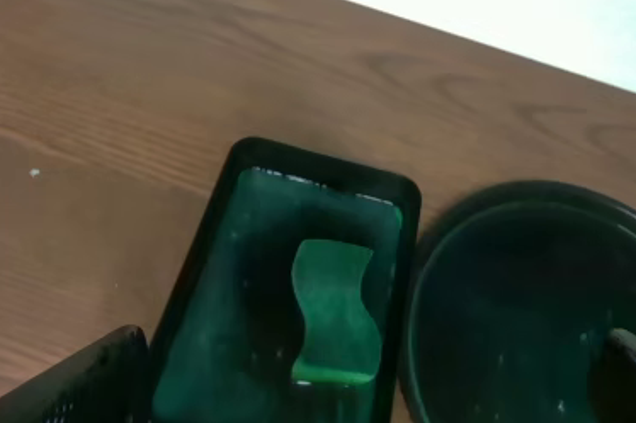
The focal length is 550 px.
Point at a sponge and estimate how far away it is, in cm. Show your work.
Pixel: (340, 349)
Edge pixels: (335, 242), (335, 383)
Size in pixels = 383 - 242 = 141 px
Physical size: about 11.6 cm
Distance = focal length * physical size / size in pixels = 550 * 11.6 / 141 = 45.2 cm
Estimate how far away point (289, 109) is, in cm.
60.2
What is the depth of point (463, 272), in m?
0.529
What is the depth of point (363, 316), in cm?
45.4
